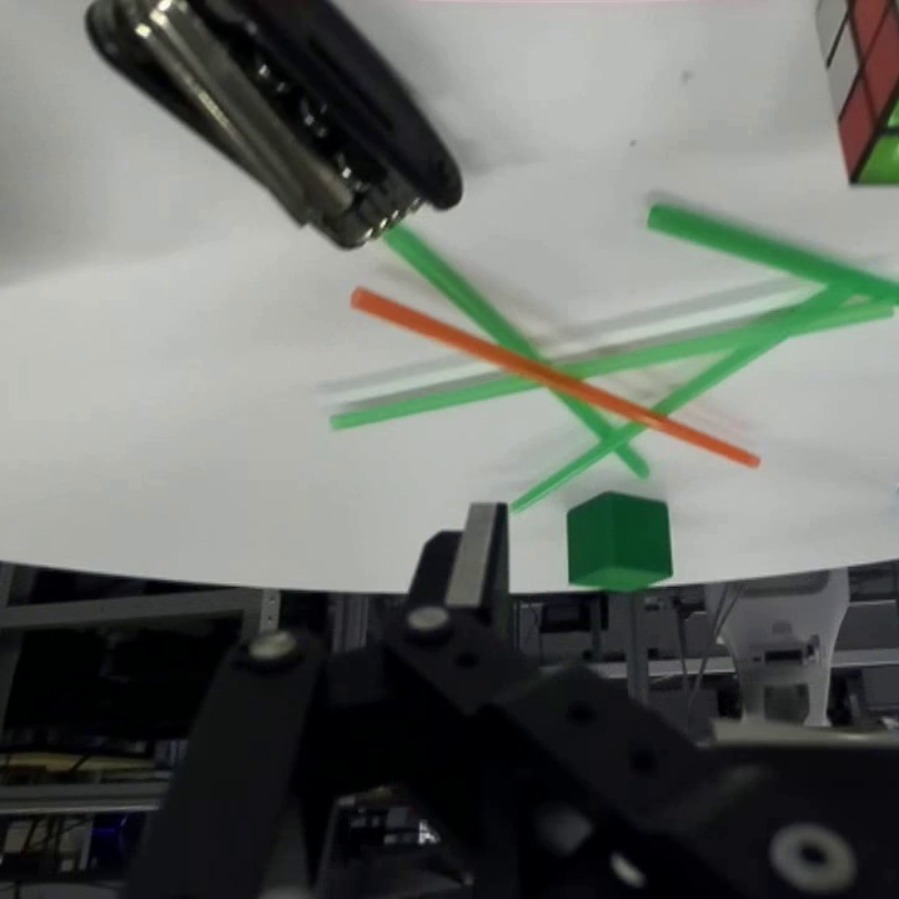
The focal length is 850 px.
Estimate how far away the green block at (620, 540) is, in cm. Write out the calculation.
Physical span: about 6.6 cm
Edges: (567, 543), (671, 539)
Apparent span = sqrt((671 - 567)^2 + (543 - 539)^2) = 104 px
Depth = focal length * physical span / apparent span = 850 * 6.6 / 104 = 53.9 cm
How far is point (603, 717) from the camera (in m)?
0.091
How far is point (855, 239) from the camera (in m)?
0.296
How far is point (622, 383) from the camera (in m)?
0.384
